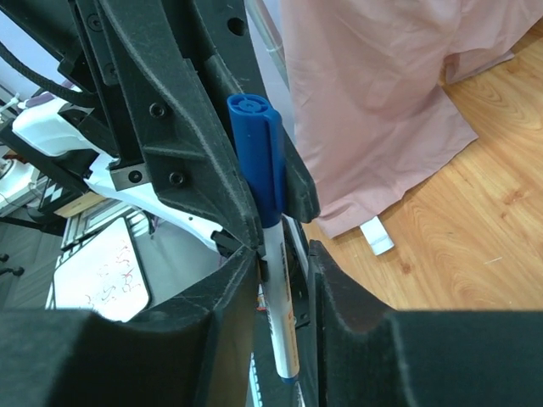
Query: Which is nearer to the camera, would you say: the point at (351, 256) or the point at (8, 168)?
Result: The point at (351, 256)
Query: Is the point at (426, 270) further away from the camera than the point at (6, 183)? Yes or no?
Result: No
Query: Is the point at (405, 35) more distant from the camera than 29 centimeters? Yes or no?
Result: Yes
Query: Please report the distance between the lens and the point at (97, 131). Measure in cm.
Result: 27.5 centimeters
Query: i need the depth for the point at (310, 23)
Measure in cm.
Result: 38.6 centimeters
